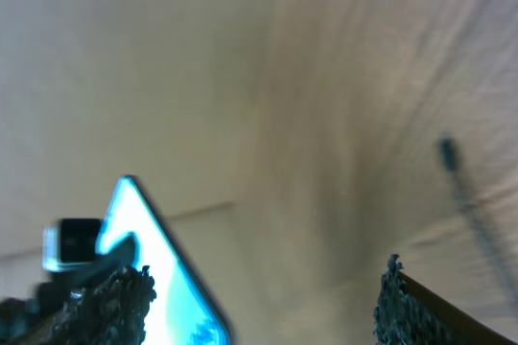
Prompt: Aligning with the phone at [186, 321]. Lateral correction? Vertical correction?
[A] 1.6in left; 2.5in down [B] 1.6in left; 2.5in up [C] 1.6in right; 2.5in up [D] 1.6in right; 2.5in down
Response: A

Prompt: I'd like the distance from the camera to the phone at [186, 321].
[A] 3.3in [B] 6.1in
Response: B

